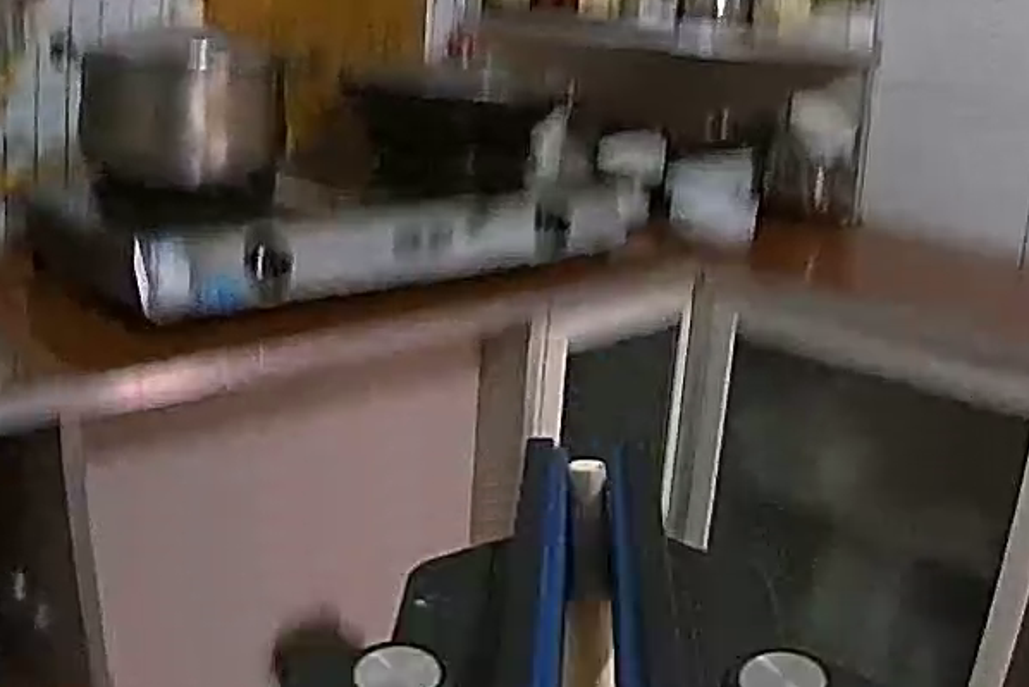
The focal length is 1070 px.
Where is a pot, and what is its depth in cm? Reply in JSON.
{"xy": [188, 112], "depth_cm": 108.0}
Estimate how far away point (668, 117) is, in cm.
210.7
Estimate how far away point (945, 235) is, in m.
1.84
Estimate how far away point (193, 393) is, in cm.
96.6
